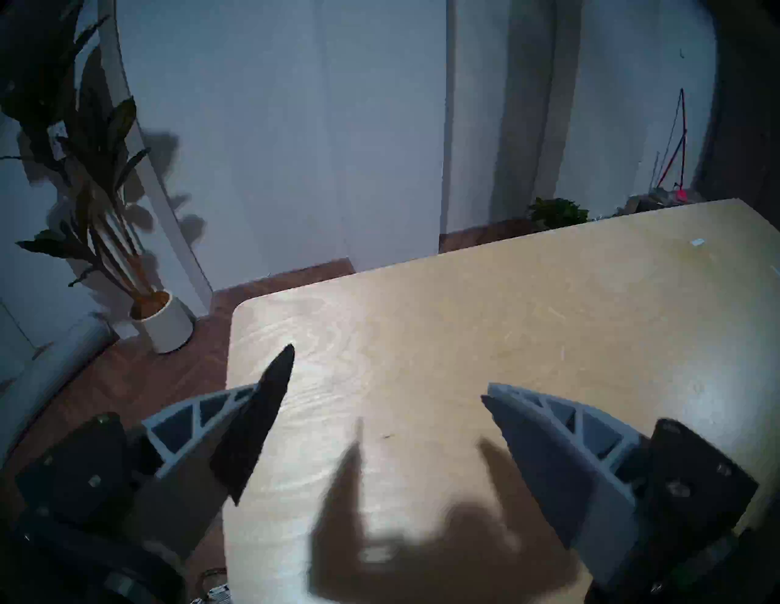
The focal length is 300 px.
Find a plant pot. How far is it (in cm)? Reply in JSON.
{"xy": [169, 328], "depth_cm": 120.4}
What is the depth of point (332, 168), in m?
1.415
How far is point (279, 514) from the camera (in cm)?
16.8
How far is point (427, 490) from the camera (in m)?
0.177
